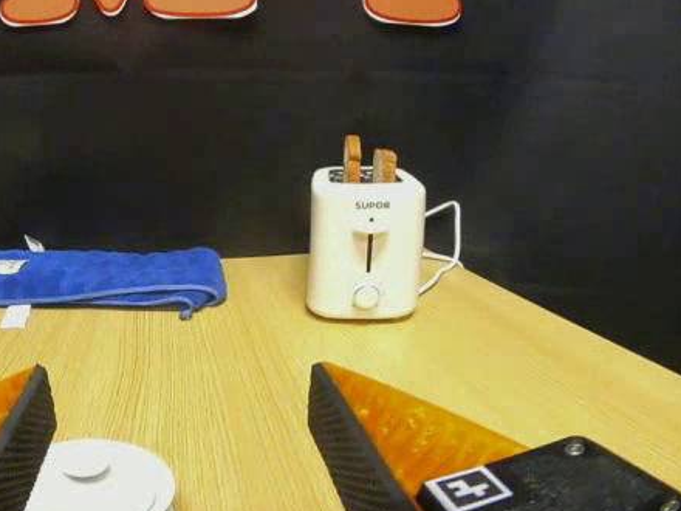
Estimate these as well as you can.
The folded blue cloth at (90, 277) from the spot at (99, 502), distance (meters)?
Approximately 0.441 m
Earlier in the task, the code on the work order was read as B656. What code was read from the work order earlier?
B656
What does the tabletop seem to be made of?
Wood or wood-look laminate
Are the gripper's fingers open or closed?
Open
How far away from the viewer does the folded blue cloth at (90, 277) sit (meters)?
Approximately 0.558 m
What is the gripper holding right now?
The gripper isn't holding anything.
